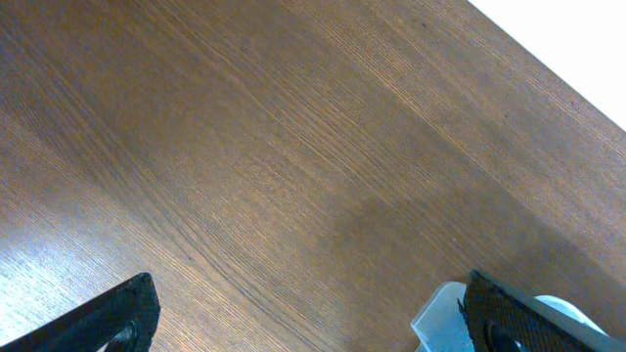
Operator: What is the Euclidean distance between the point at (125,107) and the point at (363,114), in cm?
Robot: about 25.5 cm
Operator: What's the depth of the point at (86,172) in this frame, in cm?
Robot: about 32.6 cm
Operator: Find the depth of the point at (1,171). (in cm)
Robot: about 32.0 cm
Operator: Depth reading at the point at (363,114), in cm?
Robot: about 35.2 cm
Operator: Not the pixel distance, the real one: how far is the point at (194,111) from the point at (282,229), in cm?
Robot: about 15.7 cm
Operator: distance camera the point at (263,204)
(in cm)
Robot: about 33.6 cm
Operator: Depth of the point at (194,111) from the viewer, in cm?
Robot: about 33.9 cm
Operator: the camera and the point at (282,229) more than 60 cm apart? Answer yes or no.
Robot: no
